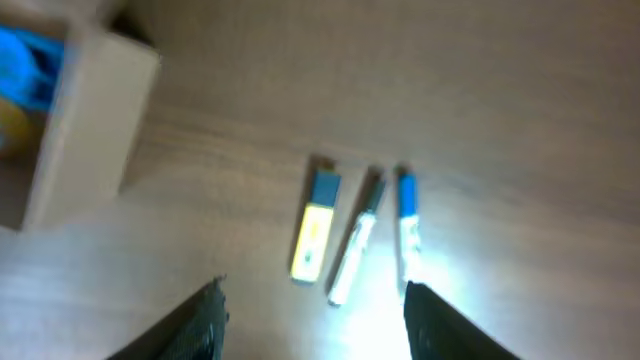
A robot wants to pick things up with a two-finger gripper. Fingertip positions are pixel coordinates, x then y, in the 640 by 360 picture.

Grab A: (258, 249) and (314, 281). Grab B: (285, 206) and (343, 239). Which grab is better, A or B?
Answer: B

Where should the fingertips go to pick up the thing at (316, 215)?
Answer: [[290, 220], [338, 229]]

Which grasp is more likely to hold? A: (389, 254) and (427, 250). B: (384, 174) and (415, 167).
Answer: A

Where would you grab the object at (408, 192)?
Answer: [[388, 227], [424, 222]]

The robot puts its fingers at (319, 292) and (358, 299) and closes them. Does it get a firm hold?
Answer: No

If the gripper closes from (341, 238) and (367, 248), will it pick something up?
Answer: Yes

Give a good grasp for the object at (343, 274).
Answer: [[338, 237], [372, 246]]

